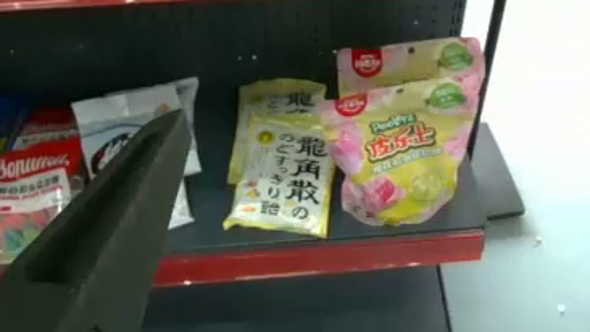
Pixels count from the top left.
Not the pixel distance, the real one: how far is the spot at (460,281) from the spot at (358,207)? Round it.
Around 69 centimetres

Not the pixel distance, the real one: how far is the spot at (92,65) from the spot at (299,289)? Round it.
Around 57 centimetres

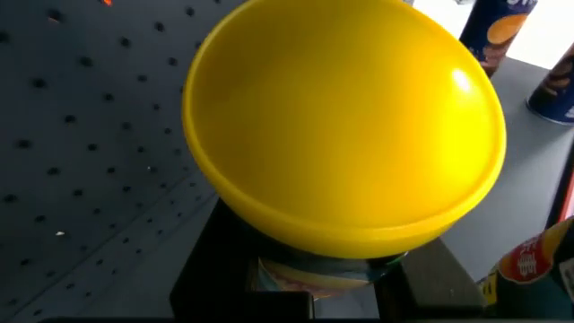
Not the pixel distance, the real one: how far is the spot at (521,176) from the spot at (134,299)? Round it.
Around 41 centimetres

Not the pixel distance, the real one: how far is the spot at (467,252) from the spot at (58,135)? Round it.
Around 34 centimetres

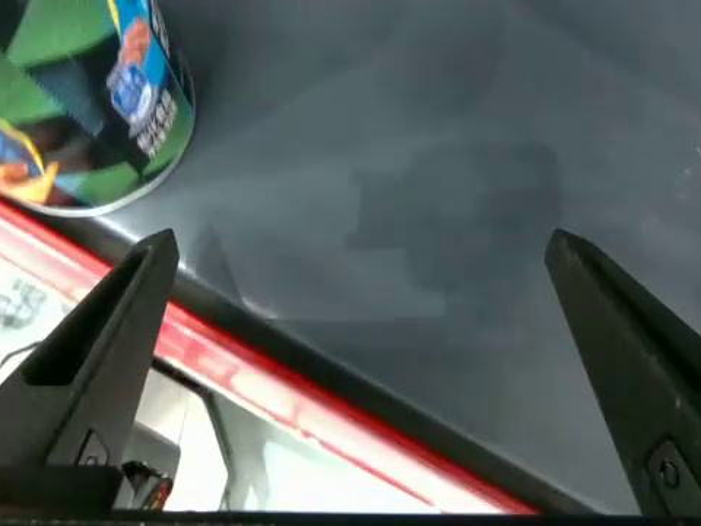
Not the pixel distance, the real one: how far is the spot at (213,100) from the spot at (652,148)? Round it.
Around 15 centimetres

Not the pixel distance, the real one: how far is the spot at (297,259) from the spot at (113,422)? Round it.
Around 8 centimetres

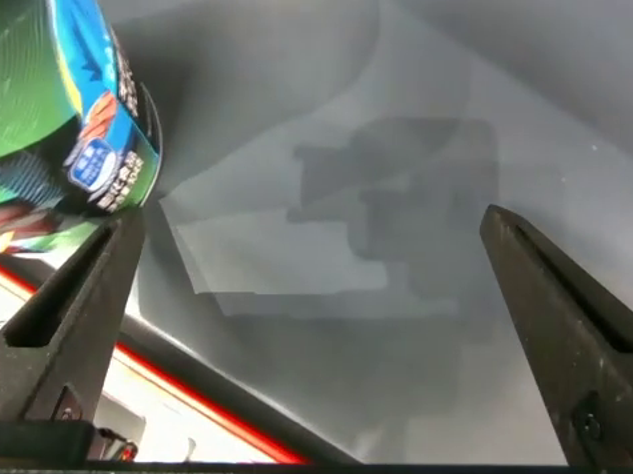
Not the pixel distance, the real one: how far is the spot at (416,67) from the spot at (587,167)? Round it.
Around 7 centimetres

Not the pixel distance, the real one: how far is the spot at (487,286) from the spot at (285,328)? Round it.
Around 7 centimetres

